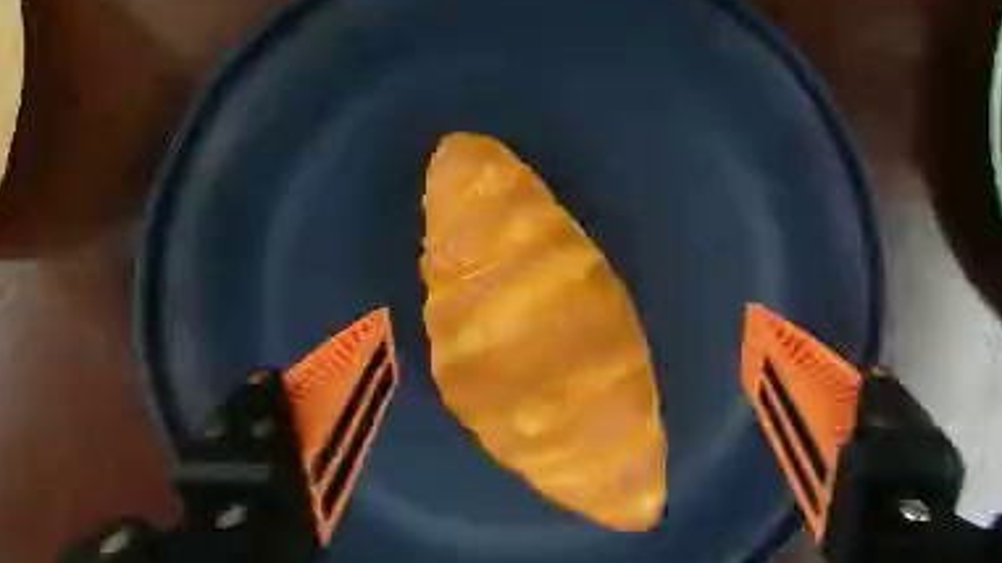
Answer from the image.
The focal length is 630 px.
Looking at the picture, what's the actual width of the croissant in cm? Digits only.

6.5

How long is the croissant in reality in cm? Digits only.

11.6

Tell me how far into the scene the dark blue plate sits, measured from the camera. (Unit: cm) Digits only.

22.6

